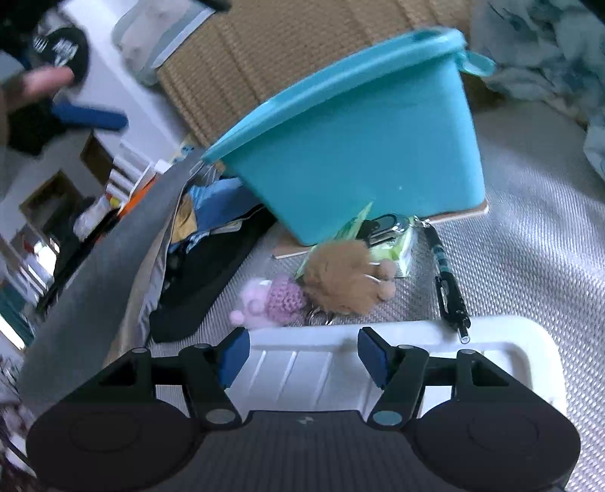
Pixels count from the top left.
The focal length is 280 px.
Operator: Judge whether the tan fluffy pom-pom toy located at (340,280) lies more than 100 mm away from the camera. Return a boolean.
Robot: true
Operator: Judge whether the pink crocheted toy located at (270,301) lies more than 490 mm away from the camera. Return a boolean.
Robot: false
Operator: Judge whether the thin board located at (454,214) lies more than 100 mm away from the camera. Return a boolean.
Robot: true
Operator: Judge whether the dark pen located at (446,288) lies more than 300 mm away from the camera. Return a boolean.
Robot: false
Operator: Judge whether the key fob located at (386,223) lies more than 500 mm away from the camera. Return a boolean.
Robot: false
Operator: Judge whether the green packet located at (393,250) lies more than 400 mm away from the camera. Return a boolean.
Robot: false
